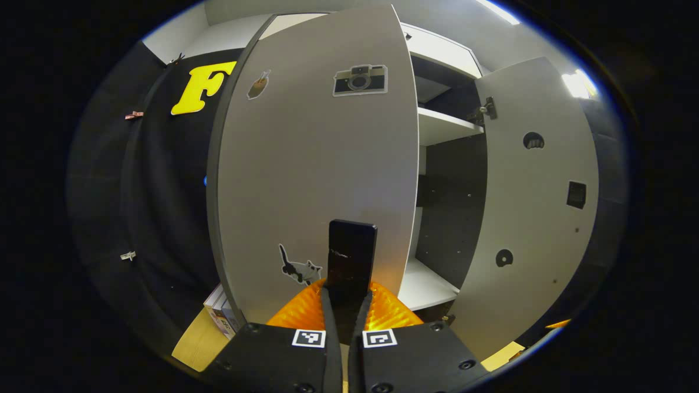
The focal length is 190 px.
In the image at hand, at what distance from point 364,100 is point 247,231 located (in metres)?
0.176

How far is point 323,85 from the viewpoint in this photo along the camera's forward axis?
15.5cm

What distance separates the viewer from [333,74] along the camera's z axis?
15.2 cm

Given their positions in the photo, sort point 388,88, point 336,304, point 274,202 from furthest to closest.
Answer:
point 274,202 > point 388,88 > point 336,304

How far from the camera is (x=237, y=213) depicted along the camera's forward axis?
0.515ft

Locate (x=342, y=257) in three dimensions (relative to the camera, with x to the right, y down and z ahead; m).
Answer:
(-0.004, 0.045, 0.117)

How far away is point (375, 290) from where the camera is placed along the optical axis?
11.9cm

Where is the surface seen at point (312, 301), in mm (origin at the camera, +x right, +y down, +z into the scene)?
(-23, 77, 102)

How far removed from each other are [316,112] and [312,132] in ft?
0.077

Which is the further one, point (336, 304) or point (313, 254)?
point (313, 254)

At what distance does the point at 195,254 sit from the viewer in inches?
19.90

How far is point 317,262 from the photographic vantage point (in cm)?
15.2

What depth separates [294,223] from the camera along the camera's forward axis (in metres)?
0.151

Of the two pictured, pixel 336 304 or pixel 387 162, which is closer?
pixel 336 304

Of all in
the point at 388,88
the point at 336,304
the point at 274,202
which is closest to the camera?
the point at 336,304

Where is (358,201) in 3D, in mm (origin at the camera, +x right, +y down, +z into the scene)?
(8, 5, 164)

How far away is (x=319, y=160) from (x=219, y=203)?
0.368 ft

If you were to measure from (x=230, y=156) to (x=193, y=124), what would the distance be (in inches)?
23.05

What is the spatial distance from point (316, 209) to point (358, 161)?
0.206 feet

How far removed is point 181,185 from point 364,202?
693 mm

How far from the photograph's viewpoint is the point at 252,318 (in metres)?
0.162

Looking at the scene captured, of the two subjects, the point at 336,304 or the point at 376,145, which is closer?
the point at 336,304

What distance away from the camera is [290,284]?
0.514 feet
